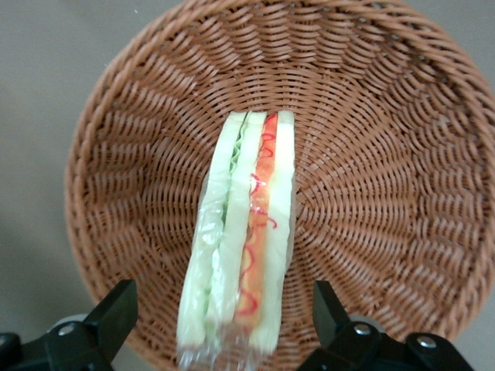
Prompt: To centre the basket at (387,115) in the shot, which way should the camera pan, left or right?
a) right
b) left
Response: a

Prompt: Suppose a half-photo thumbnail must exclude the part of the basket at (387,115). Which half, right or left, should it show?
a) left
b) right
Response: a

